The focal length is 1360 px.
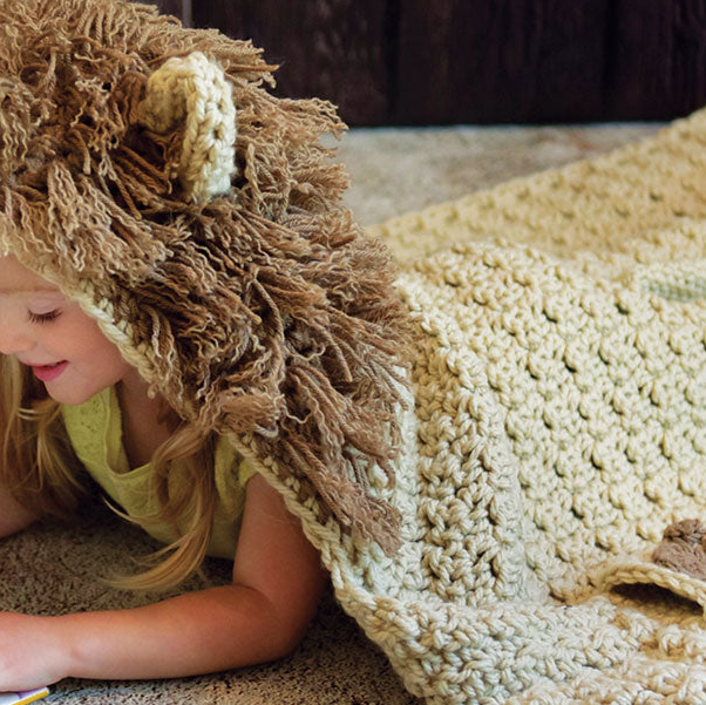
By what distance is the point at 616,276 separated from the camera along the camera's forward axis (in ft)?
4.01

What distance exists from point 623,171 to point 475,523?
84 centimetres

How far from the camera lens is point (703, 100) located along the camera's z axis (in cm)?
205

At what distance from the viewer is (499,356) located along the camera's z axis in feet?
3.42

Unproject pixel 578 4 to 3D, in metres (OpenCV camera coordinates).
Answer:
(0.33, -0.51, 1.99)

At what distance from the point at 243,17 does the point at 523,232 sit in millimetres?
625

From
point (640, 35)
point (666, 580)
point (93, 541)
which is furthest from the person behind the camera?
point (640, 35)

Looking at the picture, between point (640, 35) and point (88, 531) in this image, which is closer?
point (88, 531)

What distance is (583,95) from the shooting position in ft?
6.69

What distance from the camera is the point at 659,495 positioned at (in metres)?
1.11

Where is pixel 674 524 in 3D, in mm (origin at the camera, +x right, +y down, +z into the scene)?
(250, 134, 1061)

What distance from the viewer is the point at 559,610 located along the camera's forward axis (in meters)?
0.98

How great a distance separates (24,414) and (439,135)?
1.05 meters

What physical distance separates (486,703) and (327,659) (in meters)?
0.16

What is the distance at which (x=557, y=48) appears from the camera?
6.60 ft

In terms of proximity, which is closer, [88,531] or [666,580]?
[666,580]

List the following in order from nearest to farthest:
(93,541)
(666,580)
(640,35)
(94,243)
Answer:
(94,243)
(666,580)
(93,541)
(640,35)

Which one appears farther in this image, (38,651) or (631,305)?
(631,305)

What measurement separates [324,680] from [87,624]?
0.58ft

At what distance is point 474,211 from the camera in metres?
1.61

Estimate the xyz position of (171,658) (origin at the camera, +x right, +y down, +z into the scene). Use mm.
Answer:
(-127, 215, 956)

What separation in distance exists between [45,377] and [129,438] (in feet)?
0.50

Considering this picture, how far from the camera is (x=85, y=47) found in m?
0.85
